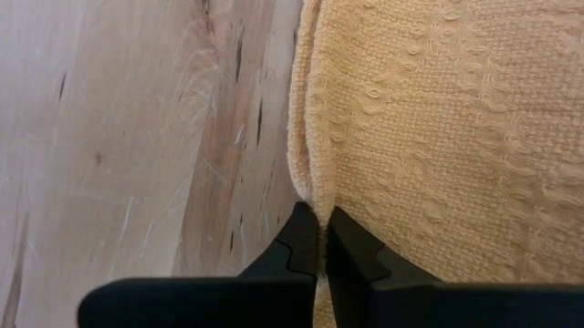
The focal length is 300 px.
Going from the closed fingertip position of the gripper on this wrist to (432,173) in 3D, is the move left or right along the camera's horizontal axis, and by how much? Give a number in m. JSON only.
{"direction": "right", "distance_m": 0.039}

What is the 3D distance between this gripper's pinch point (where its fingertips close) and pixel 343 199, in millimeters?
10

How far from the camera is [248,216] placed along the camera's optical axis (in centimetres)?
10.2

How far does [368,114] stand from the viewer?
0.107 metres

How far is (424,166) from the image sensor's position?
0.342ft

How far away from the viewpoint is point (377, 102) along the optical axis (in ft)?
0.351

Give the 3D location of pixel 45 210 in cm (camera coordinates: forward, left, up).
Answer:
(9.4, 8.0, -1.5)

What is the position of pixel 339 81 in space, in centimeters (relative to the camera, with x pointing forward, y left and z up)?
(10.6, -1.7, 3.0)

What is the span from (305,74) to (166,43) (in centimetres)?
4.7

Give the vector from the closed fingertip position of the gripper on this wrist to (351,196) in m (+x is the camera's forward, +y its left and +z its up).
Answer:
(-0.005, -0.010, 0.007)

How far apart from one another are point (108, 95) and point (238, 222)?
5.9cm

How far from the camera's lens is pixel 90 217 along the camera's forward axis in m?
0.096

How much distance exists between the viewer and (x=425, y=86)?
0.344 ft

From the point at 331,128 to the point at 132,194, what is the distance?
71mm

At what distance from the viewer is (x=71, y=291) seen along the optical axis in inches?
3.79

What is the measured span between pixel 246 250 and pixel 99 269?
0.049 m

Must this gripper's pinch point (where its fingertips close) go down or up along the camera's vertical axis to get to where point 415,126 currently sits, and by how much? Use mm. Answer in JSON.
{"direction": "up", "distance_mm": 32}

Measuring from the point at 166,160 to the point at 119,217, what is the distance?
2.4 centimetres

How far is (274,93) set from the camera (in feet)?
0.337

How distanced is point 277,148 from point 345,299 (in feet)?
0.175

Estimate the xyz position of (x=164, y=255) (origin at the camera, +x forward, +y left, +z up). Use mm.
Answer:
(99, 43, -31)

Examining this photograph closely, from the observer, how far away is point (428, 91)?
0.343ft
